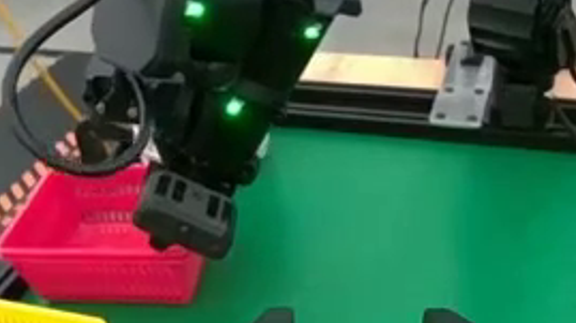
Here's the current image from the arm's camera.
- Give the depth of point x=399, y=120 relative to the camera. In m, please. Digits only.
= 0.693
- Camera-to-point x=382, y=277 range in m? Digits only.
= 0.530
- Figure out whether point x=371, y=26 or point x=168, y=86 is nearer the camera.
= point x=168, y=86
- What distance separates point x=416, y=120 from the camera in m? Digits only.
= 0.689
